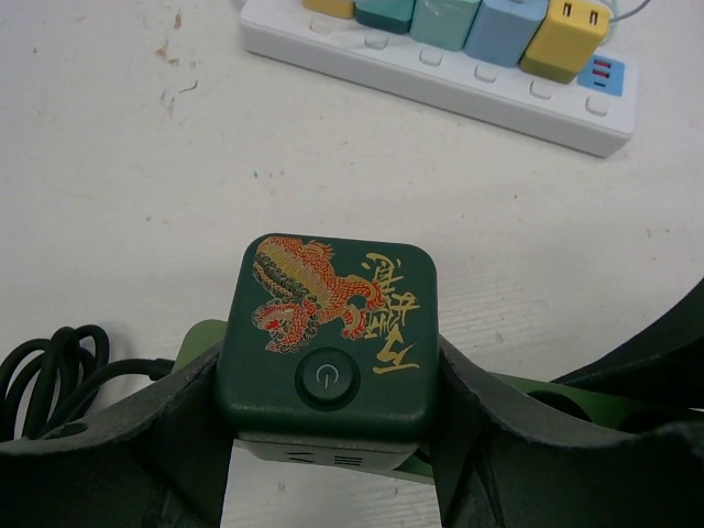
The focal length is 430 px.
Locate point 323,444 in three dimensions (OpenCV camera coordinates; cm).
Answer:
(-0.9, 4.5, 10.9)

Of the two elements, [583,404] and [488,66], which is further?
[488,66]

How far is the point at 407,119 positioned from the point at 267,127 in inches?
4.14

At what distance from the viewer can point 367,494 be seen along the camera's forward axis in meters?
0.243

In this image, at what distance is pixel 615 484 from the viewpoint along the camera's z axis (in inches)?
1.83

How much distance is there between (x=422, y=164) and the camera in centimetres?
31.5

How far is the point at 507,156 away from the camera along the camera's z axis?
322 millimetres

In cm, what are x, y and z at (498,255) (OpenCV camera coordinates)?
(9.7, -0.8, 29.6)

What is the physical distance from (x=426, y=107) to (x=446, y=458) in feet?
0.924

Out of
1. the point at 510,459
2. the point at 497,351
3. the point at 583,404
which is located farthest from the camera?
the point at 497,351

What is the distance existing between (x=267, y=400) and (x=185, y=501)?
0.026 meters

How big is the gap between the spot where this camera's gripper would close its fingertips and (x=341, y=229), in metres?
0.154

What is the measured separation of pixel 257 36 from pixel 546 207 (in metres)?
0.247

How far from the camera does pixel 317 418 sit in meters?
0.101

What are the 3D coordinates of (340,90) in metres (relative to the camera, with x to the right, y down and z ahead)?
(-0.014, -0.137, 0.330)

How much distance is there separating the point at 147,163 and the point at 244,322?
0.239 meters

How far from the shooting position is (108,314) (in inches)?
10.40

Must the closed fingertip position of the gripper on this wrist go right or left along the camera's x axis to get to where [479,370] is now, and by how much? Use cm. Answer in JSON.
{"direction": "right", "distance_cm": 3.8}

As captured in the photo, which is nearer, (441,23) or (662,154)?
(441,23)

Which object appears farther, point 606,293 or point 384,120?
point 384,120

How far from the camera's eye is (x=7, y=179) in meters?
0.287

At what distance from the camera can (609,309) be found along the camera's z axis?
11.41 inches

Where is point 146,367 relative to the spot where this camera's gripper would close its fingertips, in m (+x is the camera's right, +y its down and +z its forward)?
(-0.114, 0.033, 0.096)

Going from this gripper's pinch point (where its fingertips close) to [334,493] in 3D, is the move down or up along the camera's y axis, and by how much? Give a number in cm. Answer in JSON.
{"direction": "down", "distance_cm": 10.4}

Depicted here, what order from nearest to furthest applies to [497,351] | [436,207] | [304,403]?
[304,403] → [497,351] → [436,207]

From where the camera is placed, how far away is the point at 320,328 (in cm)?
10.9

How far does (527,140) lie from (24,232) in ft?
1.181
